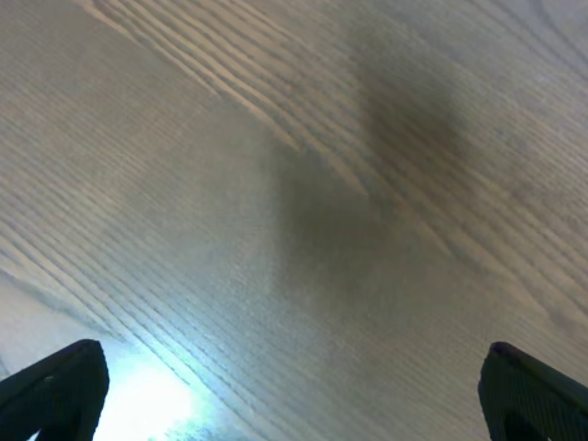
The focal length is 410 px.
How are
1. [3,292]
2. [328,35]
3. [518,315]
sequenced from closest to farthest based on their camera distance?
1. [3,292]
2. [518,315]
3. [328,35]

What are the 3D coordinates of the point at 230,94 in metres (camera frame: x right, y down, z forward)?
(-0.049, -0.097, 0.313)

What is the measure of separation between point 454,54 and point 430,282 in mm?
189

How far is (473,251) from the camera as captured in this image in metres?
0.307

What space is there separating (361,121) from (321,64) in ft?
0.185

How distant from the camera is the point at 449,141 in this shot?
322 mm

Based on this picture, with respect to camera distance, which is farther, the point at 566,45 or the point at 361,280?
the point at 566,45

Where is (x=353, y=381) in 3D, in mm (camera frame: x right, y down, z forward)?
(41, 112, 284)

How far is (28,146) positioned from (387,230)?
271mm

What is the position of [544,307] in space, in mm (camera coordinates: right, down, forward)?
(187, 65, 305)

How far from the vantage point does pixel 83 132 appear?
299 mm

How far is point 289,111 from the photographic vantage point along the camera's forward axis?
12.40 inches

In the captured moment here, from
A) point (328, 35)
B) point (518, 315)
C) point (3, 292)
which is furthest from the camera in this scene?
point (328, 35)

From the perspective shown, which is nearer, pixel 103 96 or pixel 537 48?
pixel 103 96

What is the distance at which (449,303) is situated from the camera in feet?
0.981

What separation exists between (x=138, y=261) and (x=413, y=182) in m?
0.211

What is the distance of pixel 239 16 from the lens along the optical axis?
32.6 centimetres

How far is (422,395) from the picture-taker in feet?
0.938

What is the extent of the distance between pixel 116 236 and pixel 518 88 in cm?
33.7

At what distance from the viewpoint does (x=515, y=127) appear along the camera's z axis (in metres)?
0.329

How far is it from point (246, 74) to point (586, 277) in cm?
30.4

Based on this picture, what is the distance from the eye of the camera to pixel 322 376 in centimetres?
28.3
